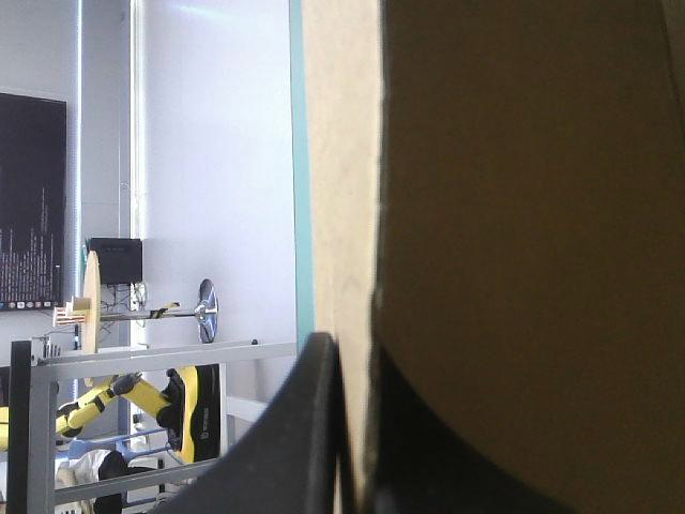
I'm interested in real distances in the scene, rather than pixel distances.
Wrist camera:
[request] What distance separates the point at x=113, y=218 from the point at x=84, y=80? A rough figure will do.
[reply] 97cm
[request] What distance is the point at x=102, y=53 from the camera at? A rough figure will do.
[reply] 374cm
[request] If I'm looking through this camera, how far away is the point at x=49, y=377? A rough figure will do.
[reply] 120cm
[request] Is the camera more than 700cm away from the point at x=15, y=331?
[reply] no
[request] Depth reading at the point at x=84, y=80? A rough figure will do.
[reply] 364cm
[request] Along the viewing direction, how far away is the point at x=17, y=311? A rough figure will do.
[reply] 325cm
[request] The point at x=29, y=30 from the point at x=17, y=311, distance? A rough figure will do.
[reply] 183cm
